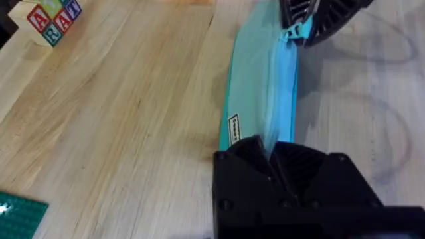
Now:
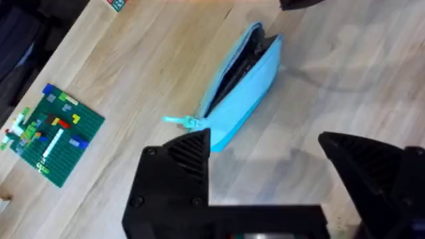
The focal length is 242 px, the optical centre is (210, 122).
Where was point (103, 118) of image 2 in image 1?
[45, 204]
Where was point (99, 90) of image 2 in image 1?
[33, 158]
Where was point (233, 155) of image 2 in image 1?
hidden
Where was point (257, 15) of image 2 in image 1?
[248, 15]
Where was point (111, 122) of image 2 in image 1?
[61, 207]
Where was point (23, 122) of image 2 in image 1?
out of view
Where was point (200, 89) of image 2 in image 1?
[208, 113]
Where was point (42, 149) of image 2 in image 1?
out of view
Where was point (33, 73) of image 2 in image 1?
out of view
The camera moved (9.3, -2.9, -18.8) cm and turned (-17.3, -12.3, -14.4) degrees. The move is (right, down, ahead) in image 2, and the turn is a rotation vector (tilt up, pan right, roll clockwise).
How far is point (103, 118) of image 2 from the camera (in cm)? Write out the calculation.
In image 1: (45, 204)
Lens distortion: small
With the camera's turn undone = (45, 204) rotated by (17.3, 12.3, 14.4) degrees = (111, 93)
Disparity in y = 93 - 118 = -25 px
Pixels from centre = 93 - 122 = -29 px
Depth = (focal length · move down - pixels from centre · move ahead) / disparity = (242 · (-2.9) - (-29) · (-18.8)) / (-25) = (-701.8 - 545.2) / (-25) = -1247 / (-25) = 49.9 cm
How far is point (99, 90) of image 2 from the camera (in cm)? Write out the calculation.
In image 1: (33, 158)
Lens distortion: small
With the camera's turn undone = (33, 158) rotated by (17.3, 12.3, 14.4) degrees = (105, 50)
Disparity in y = 50 - 90 = -40 px
Pixels from centre = 50 - 122 = -72 px
Depth = (focal length · move down - pixels from centre · move ahead) / disparity = (242 · (-2.9) - (-72) · (-18.8)) / (-40) = (-701.8 - 1353.6) / (-40) = -2055.4 / (-40) = 51.4 cm
